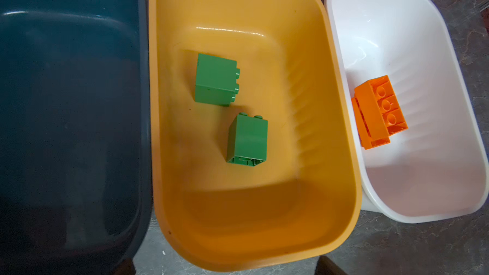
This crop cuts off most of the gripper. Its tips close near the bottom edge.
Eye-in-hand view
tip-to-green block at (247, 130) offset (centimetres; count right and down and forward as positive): 2.4, -3.5, 10.7
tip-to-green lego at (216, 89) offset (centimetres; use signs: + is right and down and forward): -0.5, -6.7, 12.7
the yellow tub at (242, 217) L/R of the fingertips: right
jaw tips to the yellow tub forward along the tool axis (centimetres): 8.5
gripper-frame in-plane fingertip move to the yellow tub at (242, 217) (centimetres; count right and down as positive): 2.0, 4.5
